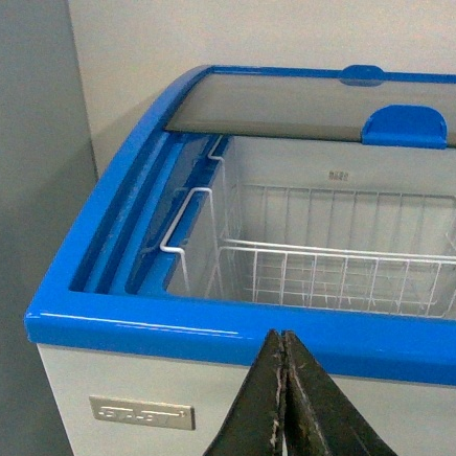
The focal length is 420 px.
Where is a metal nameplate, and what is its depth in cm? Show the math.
Location: (168, 415)
Edges: (92, 407), (194, 418)
Apparent span = √((194 − 92)² + (418 − 407)²) = 103 px
Actual span ≈ 7.0 cm
Depth = focal length × actual span / apparent span = 420 × 7.0 / 103 = 28.5 cm
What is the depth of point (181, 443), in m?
0.290
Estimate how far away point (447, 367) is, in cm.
21.9
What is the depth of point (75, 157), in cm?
72.7
